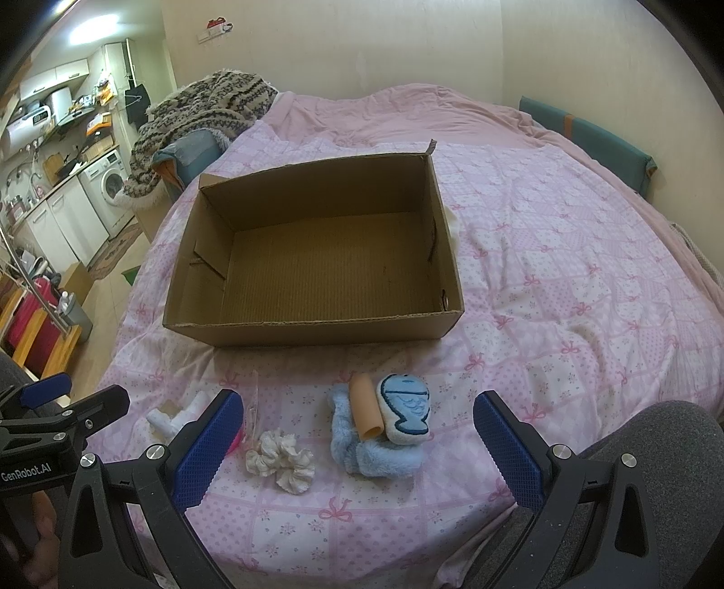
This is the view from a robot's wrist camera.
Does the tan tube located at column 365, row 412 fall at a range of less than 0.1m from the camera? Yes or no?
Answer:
no
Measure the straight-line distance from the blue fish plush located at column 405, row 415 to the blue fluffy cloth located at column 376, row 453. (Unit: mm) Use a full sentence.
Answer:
The blue fish plush located at column 405, row 415 and the blue fluffy cloth located at column 376, row 453 sit about 35mm from each other.
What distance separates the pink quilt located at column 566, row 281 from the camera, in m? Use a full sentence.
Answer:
The camera is separated from the pink quilt located at column 566, row 281 by 0.323m.
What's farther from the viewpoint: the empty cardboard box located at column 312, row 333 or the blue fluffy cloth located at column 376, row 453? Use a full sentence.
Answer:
Between the empty cardboard box located at column 312, row 333 and the blue fluffy cloth located at column 376, row 453, the one lying at greater depth is the empty cardboard box.
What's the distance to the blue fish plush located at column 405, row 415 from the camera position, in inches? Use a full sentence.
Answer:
From the viewpoint of this photo, the blue fish plush located at column 405, row 415 is 7.2in away.
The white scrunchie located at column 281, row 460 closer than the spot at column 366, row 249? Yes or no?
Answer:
yes
